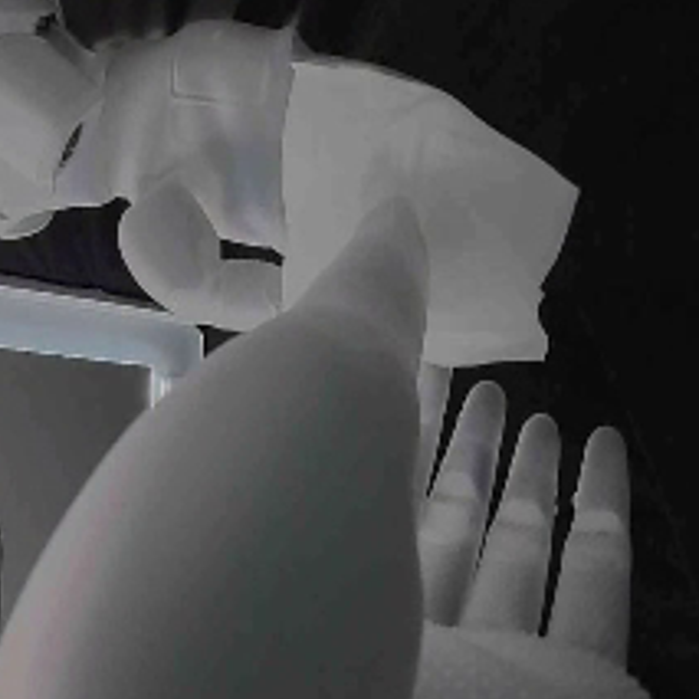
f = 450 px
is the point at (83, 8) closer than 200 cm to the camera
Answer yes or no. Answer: Yes
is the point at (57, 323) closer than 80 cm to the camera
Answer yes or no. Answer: No
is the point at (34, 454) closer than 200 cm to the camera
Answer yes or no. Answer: Yes
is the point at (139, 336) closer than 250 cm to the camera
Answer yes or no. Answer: Yes
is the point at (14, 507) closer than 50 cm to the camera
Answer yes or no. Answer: No
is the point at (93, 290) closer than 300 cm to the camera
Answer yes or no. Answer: Yes
